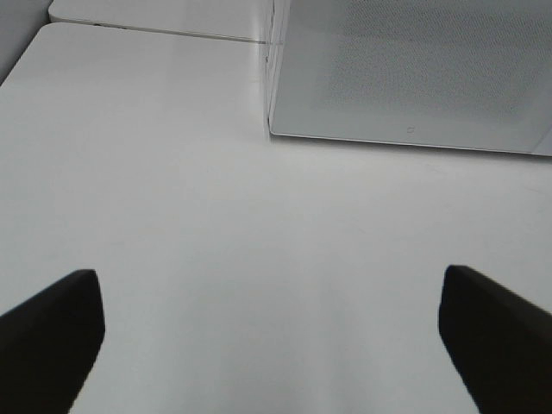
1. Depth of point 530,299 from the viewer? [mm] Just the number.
428
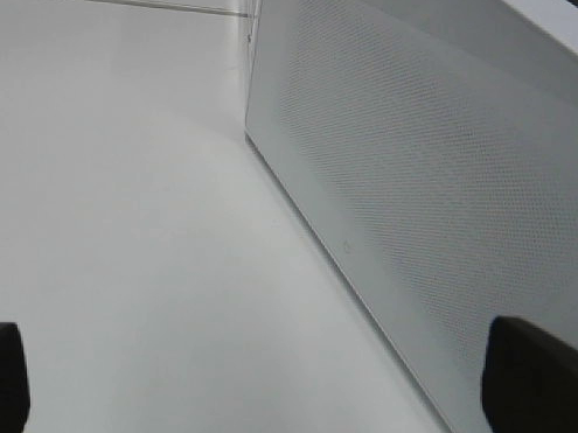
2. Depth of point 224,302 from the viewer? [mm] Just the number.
421
